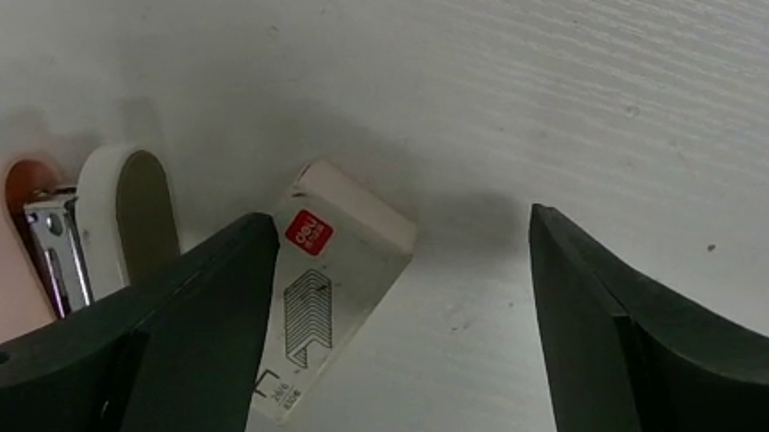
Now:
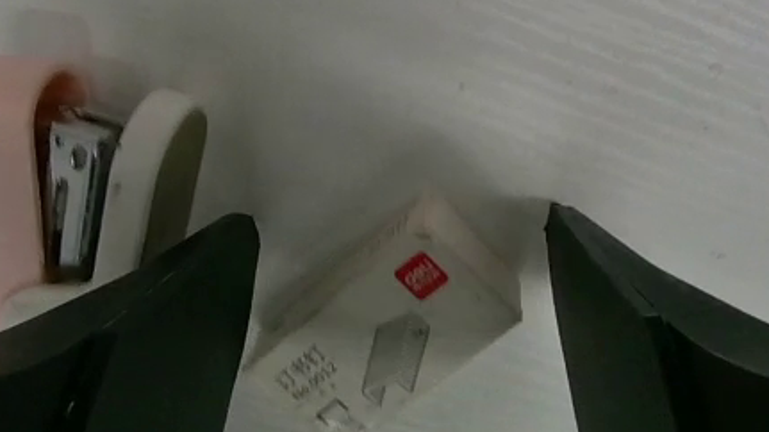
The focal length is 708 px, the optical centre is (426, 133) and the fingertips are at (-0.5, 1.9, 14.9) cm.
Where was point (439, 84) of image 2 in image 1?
[384, 136]
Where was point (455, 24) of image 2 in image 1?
[395, 83]
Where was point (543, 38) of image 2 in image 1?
[475, 92]
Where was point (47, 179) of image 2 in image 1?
[38, 253]
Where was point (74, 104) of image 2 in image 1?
[46, 186]
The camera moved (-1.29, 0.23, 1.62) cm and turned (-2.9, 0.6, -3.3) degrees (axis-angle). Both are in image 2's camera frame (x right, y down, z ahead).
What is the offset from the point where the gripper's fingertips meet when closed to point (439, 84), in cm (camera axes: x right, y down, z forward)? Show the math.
In image 1: (384, 136)
Lens distortion: small
With the camera's turn undone = (384, 136) rotated by (2.9, -0.6, 3.3) degrees = (377, 98)
Shift in x = 377 - 439 = -62 px
Pixels from centre = 377 - 426 = -49 px
Depth = (focal length * move right - pixels from centre * move ahead) / shift = (708 * (-1.29) - (-49) * 1.62) / (-62) = (-913.32 - (-79.38)) / (-62) = -833.94 / (-62) = 13.5 cm
Right of the camera = (x - centre x) * depth / focal length = (439 - 426) * 13.5 / 708 = 0.2 cm
Down from the camera = (y - centre y) * depth / focal length = (84 - 133) * 13.5 / 708 = -0.9 cm
From the fingertips = (right, down, depth) - fingertips = (0.2, -0.9, 13.5) - (-0.5, 1.9, 14.9) = (0.7, -2.8, -1.4) cm
Is that point where the fingertips would close? no
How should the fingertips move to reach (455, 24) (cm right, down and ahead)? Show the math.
In image 1: (395, 83)
Lens distortion: small
With the camera's turn undone = (395, 83) rotated by (2.9, -0.6, 3.3) degrees = (391, 45)
Shift in x = 391 - 455 = -64 px
Pixels from centre = 391 - 426 = -35 px
Depth = (focal length * move right - pixels from centre * move ahead) / shift = (708 * (-1.29) - (-35) * 1.62) / (-64) = (-913.32 - (-56.7)) / (-64) = -856.62 / (-64) = 13.4 cm
Right of the camera = (x - centre x) * depth / focal length = (455 - 426) * 13.4 / 708 = 0.5 cm
Down from the camera = (y - centre y) * depth / focal length = (24 - 133) * 13.4 / 708 = -2.1 cm
From the fingertips = (right, down, depth) - fingertips = (0.5, -2.1, 13.4) - (-0.5, 1.9, 14.9) = (1.0, -4.0, -1.5) cm
Is that point where the fingertips would close? no
